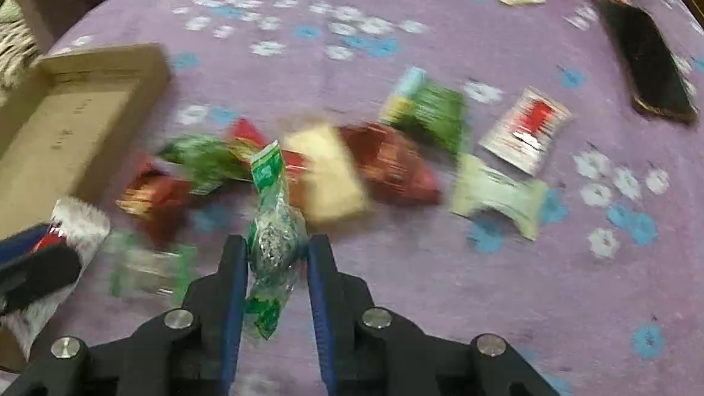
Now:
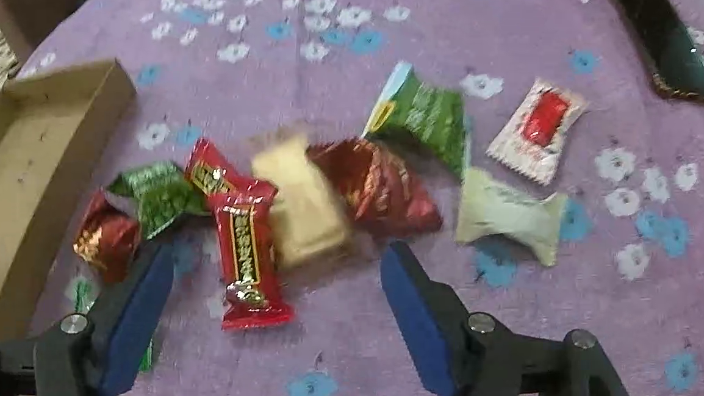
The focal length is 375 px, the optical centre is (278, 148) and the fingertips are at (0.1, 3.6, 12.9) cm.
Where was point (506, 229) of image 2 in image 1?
[495, 204]
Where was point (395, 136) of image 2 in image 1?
[407, 126]
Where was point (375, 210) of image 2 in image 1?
[389, 183]
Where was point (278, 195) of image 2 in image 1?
[307, 167]
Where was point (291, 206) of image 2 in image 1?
[318, 177]
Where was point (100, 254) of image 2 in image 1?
[150, 209]
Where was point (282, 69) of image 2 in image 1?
[311, 65]
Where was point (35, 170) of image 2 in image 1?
[72, 139]
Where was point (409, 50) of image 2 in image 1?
[422, 59]
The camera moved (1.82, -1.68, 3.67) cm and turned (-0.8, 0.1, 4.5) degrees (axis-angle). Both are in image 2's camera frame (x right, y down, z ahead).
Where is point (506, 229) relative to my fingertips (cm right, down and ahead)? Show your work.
Match in image 1: (495, 204)
Lens distortion: too large to triangulate
Estimated depth: about 13.9 cm
Right of the camera: about 9.9 cm
Down from the camera: about 3.6 cm
Offset = (right, down, depth) - fingertips = (9.9, 3.6, 13.9) - (0.1, 3.6, 12.9) = (9.8, 0.0, 1.0) cm
Between the fingers? no
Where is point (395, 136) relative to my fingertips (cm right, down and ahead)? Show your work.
Match in image 1: (407, 126)
Lens distortion: too large to triangulate
Estimated depth: about 19.0 cm
Right of the camera: about 6.2 cm
Down from the camera: about -0.6 cm
Offset = (right, down, depth) - fingertips = (6.2, -0.6, 19.0) - (0.1, 3.6, 12.9) = (6.1, -4.2, 6.1) cm
Between the fingers? no
